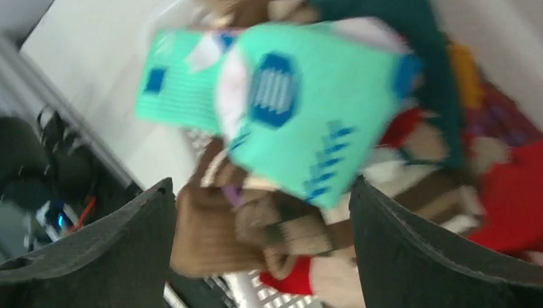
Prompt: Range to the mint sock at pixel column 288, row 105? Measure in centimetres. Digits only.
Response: 22.9

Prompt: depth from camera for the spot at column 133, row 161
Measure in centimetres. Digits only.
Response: 46.8

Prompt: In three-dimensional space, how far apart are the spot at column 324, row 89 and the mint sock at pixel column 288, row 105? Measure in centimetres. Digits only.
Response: 2.8

